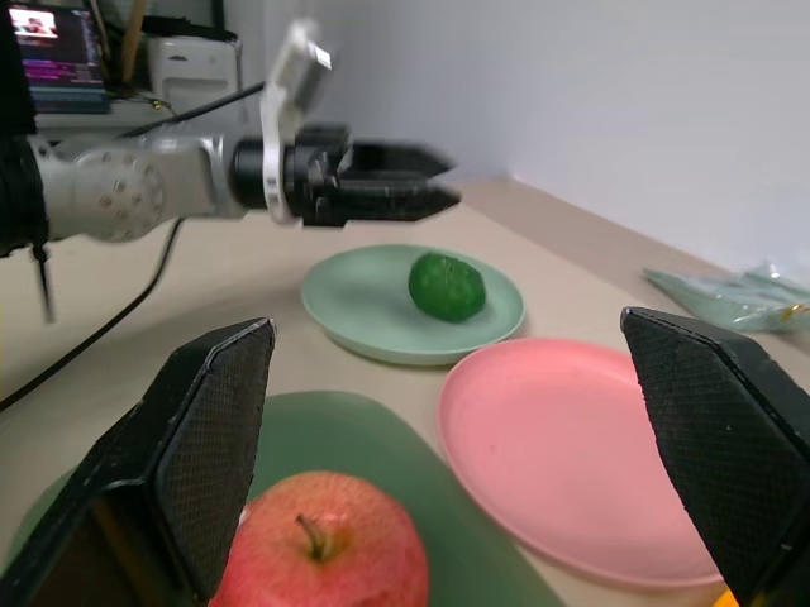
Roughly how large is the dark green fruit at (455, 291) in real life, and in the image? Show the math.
True size ≈ 6.9 cm
Edge pixels: (410, 276), (485, 301)
Size in the image = sqrt((485 - 410)^2 + (301 - 276)^2) = 79 px
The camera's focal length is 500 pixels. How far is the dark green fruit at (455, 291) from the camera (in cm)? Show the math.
Distance = focal length * true size / size in the image = 500 * 6.9 / 79 = 43.7 cm
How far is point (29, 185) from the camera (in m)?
0.27
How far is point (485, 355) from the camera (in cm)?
37.4
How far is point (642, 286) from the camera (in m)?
0.55
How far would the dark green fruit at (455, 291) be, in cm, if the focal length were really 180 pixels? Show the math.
Distance = focal length * true size / size in the image = 180 * 6.9 / 79 = 15.7 cm
